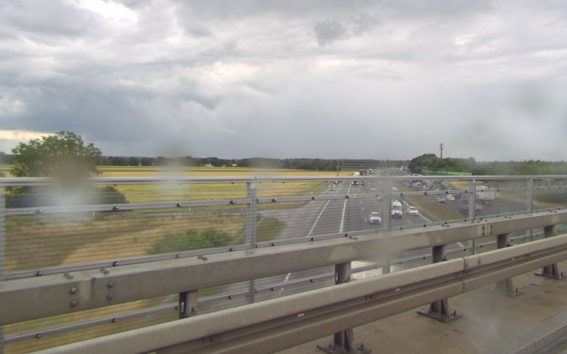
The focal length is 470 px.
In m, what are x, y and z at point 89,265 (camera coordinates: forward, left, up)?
(37.96, 15.66, -6.87)

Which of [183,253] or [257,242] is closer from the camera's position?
[183,253]

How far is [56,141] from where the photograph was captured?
7802 centimetres

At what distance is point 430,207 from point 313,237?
1959 inches

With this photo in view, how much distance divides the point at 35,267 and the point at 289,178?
42.6 m

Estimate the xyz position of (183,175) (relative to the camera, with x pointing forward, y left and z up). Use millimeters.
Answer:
(3739, 799, 12)

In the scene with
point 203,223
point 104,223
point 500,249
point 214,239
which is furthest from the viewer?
point 203,223

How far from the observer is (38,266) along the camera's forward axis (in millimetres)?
41866

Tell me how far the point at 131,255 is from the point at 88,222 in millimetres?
29643

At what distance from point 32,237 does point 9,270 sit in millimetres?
18240

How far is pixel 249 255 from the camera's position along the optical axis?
44.6 metres

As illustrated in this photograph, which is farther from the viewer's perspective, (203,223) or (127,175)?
(203,223)

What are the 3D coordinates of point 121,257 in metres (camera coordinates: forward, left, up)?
(41.97, 14.49, -6.93)

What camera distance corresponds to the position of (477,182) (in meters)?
6.76

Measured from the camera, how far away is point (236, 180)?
4111mm

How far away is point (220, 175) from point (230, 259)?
3779cm

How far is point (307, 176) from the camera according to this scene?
4.62m

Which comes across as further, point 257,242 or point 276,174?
point 257,242

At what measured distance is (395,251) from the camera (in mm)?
46527

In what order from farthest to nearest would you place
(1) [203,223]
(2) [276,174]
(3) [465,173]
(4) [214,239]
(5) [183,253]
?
(1) [203,223], (4) [214,239], (5) [183,253], (3) [465,173], (2) [276,174]

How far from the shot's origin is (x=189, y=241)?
4400 cm

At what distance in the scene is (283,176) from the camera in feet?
14.5

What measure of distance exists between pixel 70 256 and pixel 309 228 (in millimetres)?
29552
